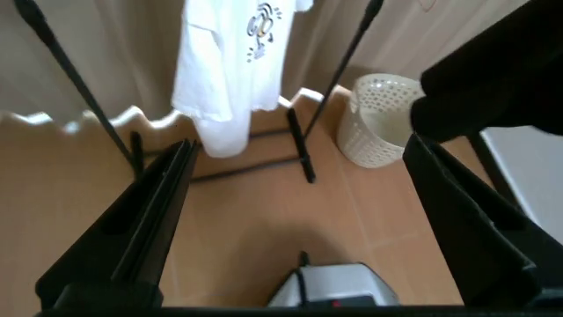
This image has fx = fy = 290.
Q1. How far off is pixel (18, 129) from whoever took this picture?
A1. 1.274 m

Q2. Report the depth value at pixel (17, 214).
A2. 1.132 m

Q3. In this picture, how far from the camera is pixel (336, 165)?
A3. 1.456 m

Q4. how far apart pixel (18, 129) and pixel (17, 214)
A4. 0.398 m

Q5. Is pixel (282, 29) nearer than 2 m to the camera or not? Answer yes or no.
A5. Yes

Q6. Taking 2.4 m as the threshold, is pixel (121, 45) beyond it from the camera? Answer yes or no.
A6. No

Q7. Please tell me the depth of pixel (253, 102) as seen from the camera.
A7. 1.051 m

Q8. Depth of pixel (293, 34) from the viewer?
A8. 1.103 m

